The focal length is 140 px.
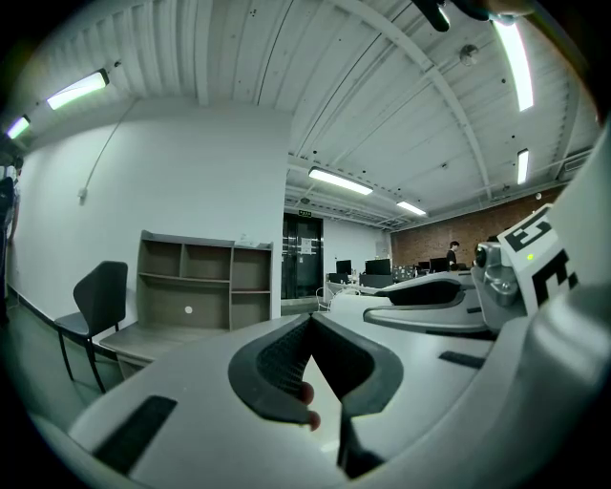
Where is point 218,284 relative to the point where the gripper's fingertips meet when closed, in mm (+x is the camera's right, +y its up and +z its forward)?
(-608, -228, 757)

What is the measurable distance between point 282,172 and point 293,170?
143.9cm

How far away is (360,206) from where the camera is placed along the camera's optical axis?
354.2 cm

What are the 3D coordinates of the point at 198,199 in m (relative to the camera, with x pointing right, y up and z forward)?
(-0.789, 0.316, 0.879)

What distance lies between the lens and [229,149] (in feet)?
3.333

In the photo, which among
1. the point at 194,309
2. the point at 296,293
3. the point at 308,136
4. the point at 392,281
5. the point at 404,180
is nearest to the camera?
the point at 194,309

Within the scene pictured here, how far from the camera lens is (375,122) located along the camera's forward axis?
55.04 inches

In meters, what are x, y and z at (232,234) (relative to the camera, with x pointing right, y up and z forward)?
(-0.526, 0.058, 0.952)

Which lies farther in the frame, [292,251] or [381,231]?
[381,231]

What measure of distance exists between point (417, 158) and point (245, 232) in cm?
277.5

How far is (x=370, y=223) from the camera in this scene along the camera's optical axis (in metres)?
4.581

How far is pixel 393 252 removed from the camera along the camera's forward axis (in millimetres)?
4985

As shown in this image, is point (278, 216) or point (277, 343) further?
point (278, 216)

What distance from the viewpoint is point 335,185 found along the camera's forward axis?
290.7cm

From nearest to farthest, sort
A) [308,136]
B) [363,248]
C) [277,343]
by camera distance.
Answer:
1. [277,343]
2. [308,136]
3. [363,248]

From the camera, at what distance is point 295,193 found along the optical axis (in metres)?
3.010

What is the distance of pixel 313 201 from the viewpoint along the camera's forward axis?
3.625m

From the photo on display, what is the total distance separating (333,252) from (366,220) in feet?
5.207

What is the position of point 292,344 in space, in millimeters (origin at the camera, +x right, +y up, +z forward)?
(-9, -64, 79)

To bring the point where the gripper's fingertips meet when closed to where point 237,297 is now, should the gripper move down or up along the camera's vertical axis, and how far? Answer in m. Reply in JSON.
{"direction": "down", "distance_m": 0.327}

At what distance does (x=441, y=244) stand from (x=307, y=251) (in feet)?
13.731

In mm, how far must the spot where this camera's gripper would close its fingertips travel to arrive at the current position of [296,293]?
4017

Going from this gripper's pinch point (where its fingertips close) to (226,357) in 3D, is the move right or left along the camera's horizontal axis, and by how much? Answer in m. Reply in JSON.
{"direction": "left", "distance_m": 0.041}

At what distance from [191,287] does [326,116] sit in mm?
2170

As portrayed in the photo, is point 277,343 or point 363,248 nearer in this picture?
point 277,343

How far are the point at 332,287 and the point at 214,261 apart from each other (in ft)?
11.731

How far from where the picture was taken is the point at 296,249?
406.0 cm
